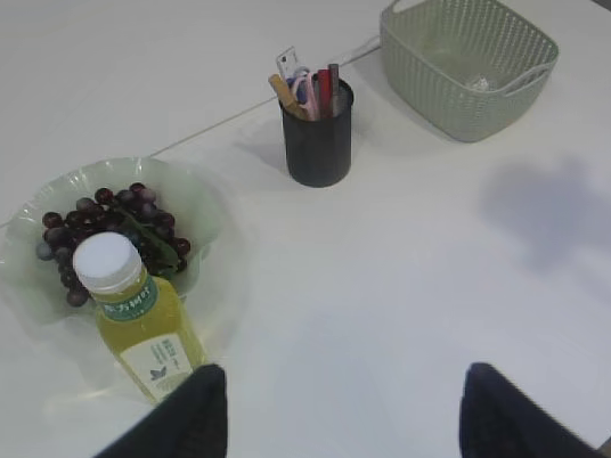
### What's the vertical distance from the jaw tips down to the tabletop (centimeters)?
39.1

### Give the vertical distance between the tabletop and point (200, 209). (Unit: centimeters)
3.7

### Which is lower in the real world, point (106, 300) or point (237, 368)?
point (237, 368)

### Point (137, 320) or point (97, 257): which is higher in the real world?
point (97, 257)

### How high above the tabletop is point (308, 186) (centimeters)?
0.0

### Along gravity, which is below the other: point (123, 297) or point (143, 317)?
point (143, 317)

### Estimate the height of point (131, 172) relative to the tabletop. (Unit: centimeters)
4.2

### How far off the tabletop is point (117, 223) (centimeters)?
3.9

